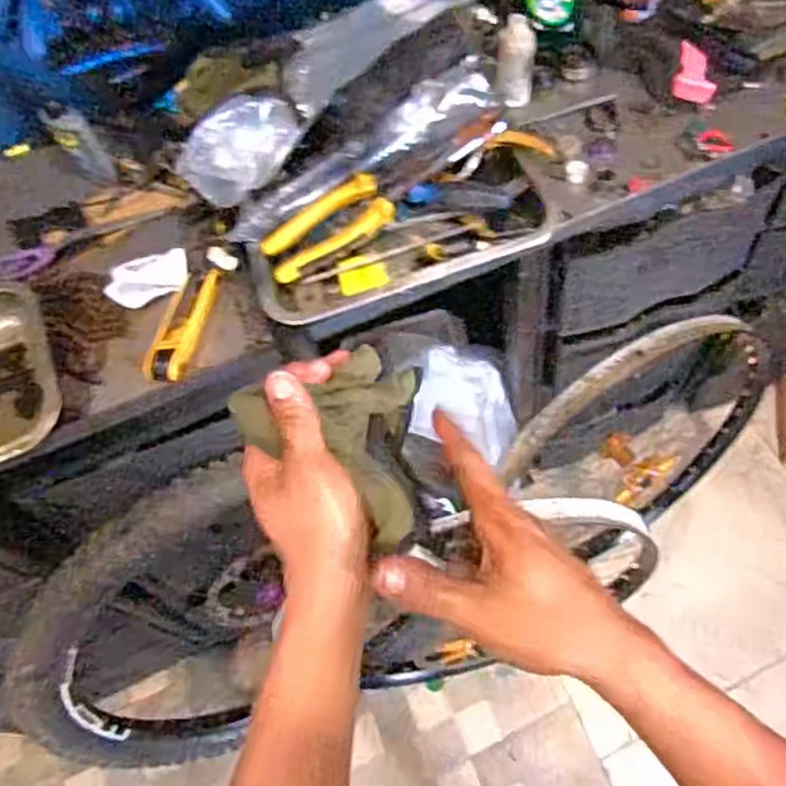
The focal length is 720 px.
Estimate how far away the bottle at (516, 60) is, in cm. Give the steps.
Edge pixels: (518, 13), (514, 109)
Real size across the view ~ 11.5 cm
Apparent size = sqrt((518 - 514)**2 + (109 - 13)**2) = 96 px
Distance = focal length * real size / apparent size = 720 * 11.5 / 96 = 86.2 cm
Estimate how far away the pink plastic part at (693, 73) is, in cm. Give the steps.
Edge pixels: (689, 41), (689, 104)
Real size across the view ~ 7.8 cm
Apparent size = 104 - 41 = 63 px
Distance = focal length * real size / apparent size = 720 * 7.8 / 63 = 89.1 cm
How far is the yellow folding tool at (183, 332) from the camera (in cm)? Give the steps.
Edge pixels: (211, 268), (158, 382)
Real size across the view ~ 12.9 cm
Apparent size = sqrt((211 - 158)**2 + (382 - 268)**2) = 126 px
Distance = focal length * real size / apparent size = 720 * 12.9 / 126 = 73.7 cm
